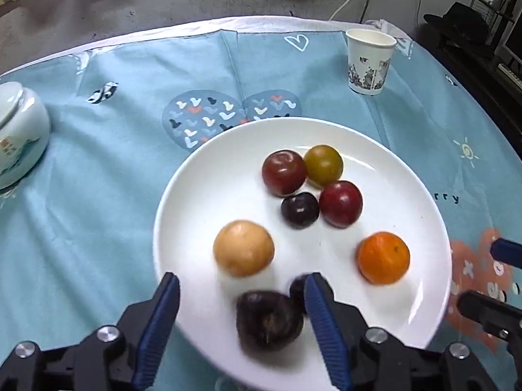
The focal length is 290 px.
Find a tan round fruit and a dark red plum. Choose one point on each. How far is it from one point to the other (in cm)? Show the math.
Tan round fruit: pixel (244, 247), depth ≈ 20.8 cm
Dark red plum: pixel (283, 172), depth ≈ 24.2 cm
Offset in the image plane ≈ 6.6 cm
Depth offset = 24.2 − 20.8 = 3.4 cm
Total distance = √(offset in the image plane² + depth offset²) = √(6.6² + 3.4²) = 7.4 cm
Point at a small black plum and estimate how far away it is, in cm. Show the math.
Position in the image: (300, 211)
Edges: (283, 219), (318, 202)
Size in the image = √((318 − 283)² + (219 − 202)²) = 39 px
Actual size ≈ 3.2 cm
Distance = focal length × actual size / size in the image = 290 × 3.2 / 39 = 23.8 cm
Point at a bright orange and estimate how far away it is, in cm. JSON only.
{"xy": [383, 257], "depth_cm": 20.5}
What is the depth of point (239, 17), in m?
0.470
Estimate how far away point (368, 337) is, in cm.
7.3
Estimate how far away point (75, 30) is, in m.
0.738
